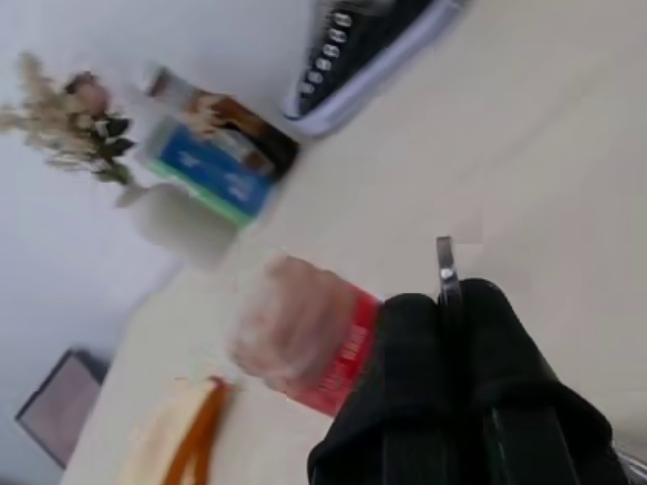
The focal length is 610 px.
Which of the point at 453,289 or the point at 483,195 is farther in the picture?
the point at 483,195

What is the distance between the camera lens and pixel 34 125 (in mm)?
689

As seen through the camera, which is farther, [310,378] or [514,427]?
[310,378]

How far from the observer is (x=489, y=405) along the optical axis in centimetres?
6.4

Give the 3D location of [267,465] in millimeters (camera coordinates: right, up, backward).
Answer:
(-34, -136, -367)

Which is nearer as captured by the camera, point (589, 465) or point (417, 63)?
point (589, 465)

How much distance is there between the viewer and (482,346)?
0.074 m

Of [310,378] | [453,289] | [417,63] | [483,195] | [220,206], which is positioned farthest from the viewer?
[220,206]

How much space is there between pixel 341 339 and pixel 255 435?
0.178m

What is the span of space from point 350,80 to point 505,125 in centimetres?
26.9

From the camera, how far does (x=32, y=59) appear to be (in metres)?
0.691

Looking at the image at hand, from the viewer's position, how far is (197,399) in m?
0.476

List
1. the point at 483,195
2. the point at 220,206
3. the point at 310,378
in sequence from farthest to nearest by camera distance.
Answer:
the point at 220,206, the point at 483,195, the point at 310,378

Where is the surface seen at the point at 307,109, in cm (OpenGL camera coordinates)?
(-1.6, 13.8, -64.4)

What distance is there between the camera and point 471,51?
0.456 meters

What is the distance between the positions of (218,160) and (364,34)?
0.670 feet

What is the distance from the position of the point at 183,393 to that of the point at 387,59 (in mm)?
344

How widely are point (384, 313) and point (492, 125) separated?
0.984 ft

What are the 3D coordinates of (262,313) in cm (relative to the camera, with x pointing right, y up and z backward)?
(-2.5, -3.1, -26.2)

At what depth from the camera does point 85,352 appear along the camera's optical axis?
3.878 ft

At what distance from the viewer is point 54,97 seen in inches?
27.40

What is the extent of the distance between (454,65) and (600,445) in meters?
0.440

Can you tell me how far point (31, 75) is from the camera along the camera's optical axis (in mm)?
690
